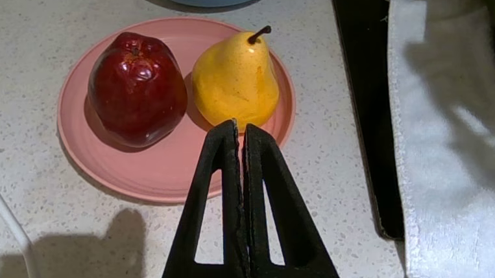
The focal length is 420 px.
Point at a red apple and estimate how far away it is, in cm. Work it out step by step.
Position in the image: (136, 80)
Endpoints: (111, 43), (164, 136)
Size in the image = √((164 - 111)² + (136 - 43)²) = 107 px
Real size ≈ 7.2 cm
Distance = focal length · real size / size in the image = 420 · 7.2 / 107 = 28.3 cm
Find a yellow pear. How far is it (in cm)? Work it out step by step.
Position in the image: (234, 77)
Endpoints: (193, 87), (275, 76)
Size in the image = √((275 - 193)² + (87 - 76)²) = 83 px
Real size ≈ 5.8 cm
Distance = focal length · real size / size in the image = 420 · 5.8 / 83 = 29.3 cm
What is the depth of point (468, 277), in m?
0.27
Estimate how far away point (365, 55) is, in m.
0.38
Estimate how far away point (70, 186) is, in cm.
30.1
